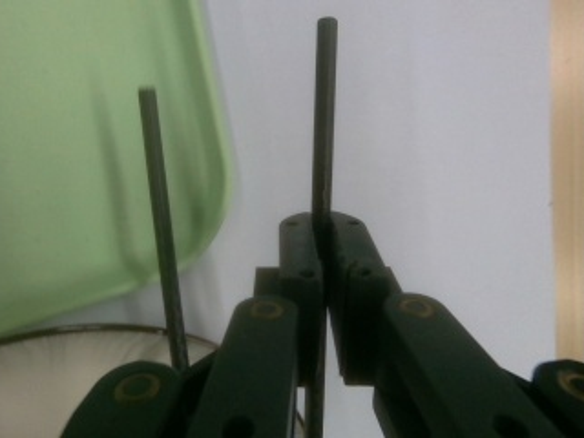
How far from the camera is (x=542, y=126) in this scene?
27.3 cm

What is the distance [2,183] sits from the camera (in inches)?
4.54

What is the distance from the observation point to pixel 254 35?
15.6 centimetres

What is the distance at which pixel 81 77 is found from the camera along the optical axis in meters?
0.12

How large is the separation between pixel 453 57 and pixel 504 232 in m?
0.12

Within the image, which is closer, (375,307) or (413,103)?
(375,307)

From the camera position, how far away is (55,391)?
0.387 ft

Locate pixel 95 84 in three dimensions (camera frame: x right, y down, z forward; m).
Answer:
(-0.063, -0.043, 0.125)

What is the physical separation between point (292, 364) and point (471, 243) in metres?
0.22

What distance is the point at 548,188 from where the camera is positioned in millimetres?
287

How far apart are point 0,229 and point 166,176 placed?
0.171 feet

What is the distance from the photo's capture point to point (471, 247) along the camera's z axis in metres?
0.25

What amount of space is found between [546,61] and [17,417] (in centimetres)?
33.2

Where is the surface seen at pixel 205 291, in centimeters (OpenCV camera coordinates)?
(-3.4, 2.8, 15.5)

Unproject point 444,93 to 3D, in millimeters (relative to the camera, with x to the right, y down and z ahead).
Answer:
(83, -68, 217)

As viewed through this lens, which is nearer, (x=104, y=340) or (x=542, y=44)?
(x=104, y=340)

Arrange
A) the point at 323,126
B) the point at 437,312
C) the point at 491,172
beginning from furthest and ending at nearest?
the point at 491,172 → the point at 323,126 → the point at 437,312

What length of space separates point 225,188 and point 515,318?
0.803 feet

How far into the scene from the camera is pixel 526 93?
257 millimetres

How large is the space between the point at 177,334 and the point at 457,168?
18.2 centimetres

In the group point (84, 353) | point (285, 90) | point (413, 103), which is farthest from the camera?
point (413, 103)

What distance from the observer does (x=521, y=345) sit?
295mm

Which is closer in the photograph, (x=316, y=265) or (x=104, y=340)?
(x=316, y=265)
